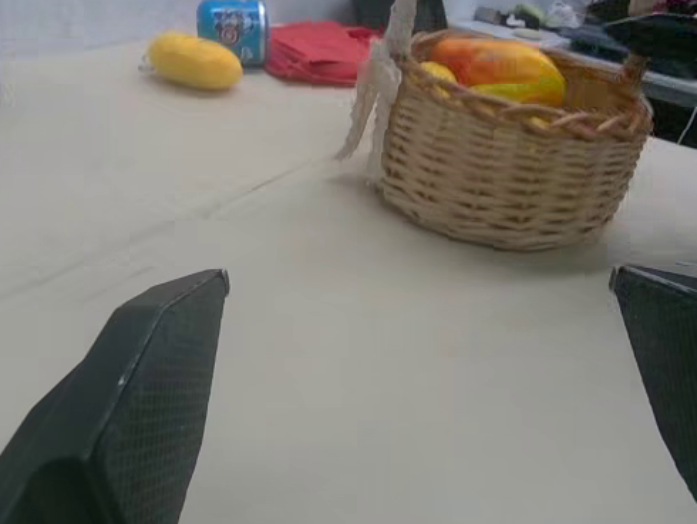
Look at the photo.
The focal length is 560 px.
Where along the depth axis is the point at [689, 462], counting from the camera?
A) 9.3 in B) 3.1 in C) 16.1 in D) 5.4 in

B

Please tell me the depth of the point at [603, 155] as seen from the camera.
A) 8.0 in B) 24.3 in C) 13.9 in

C

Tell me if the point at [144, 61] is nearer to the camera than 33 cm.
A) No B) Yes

A

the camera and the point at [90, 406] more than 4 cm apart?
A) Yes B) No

A

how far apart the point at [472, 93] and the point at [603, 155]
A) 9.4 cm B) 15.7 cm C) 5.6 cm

A

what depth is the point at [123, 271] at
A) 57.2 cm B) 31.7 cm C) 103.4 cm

B

